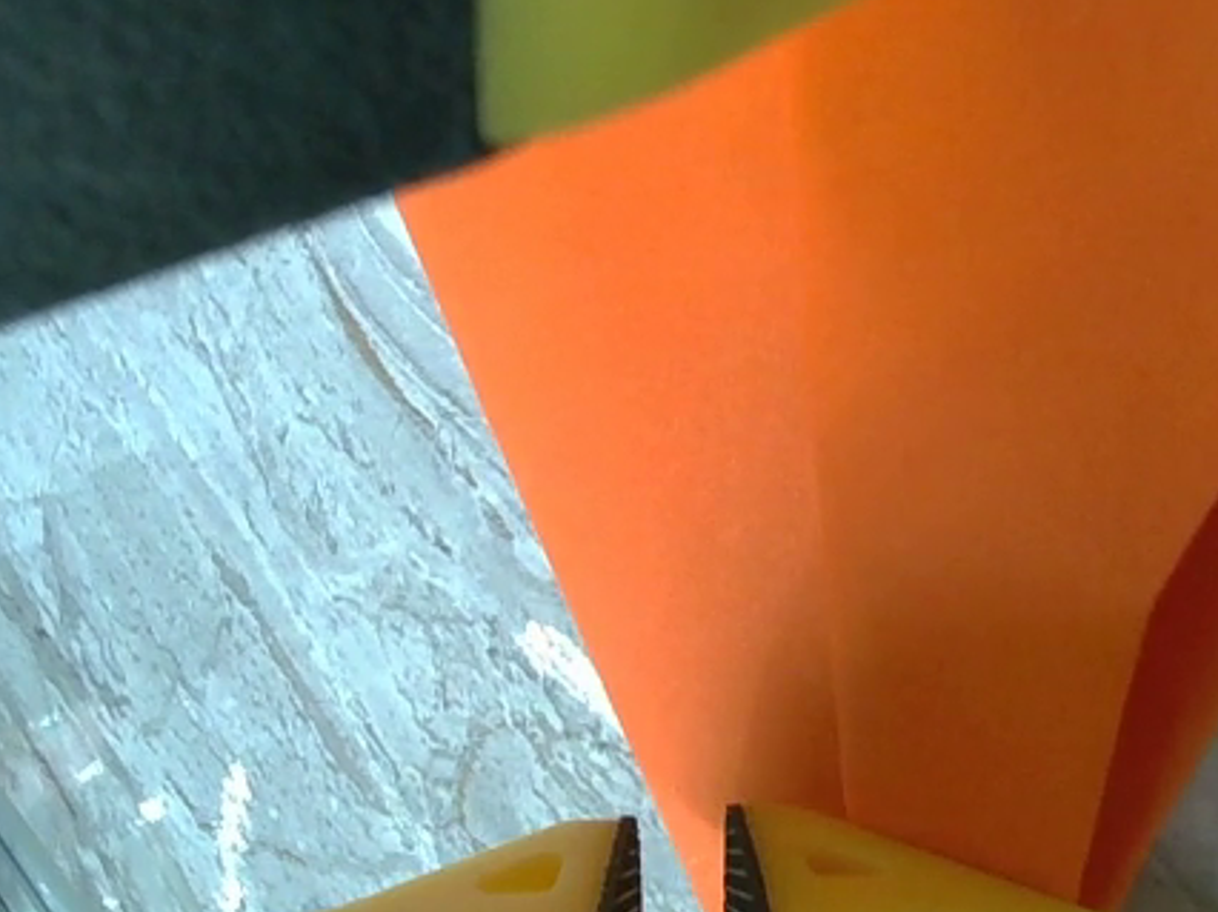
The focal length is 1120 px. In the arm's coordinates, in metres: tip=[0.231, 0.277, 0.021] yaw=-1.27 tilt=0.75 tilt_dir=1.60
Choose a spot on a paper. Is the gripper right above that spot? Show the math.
Paper: at (984, 387)
Spot straight below the gripper: (749, 818)
Error right in the picture ≈ 0.021 m
Error up in the picture ≈ 0.042 m
Picture right, in the arm's axes = (cos(yaw), sin(yaw)) = (cos(-1.27), sin(-1.27)) = (0.296, -0.955)
Picture up, in the arm's axes = (-sin(yaw), cos(yaw)) = (0.955, 0.296)
Move = error right × picture right + error up × picture up = 0.021 × (0.296, -0.955) + 0.042 × (0.955, 0.296) = (0.046, -0.008) m
Goal = tip + move = (0.231, 0.277) + (0.046, -0.008) = (0.277, 0.269) m
Distance to move = √(0.046² + (-0.008)²) = 0.047 m
Lined up (within 0.02 m)? 0.047 ≥ 0.02, so no
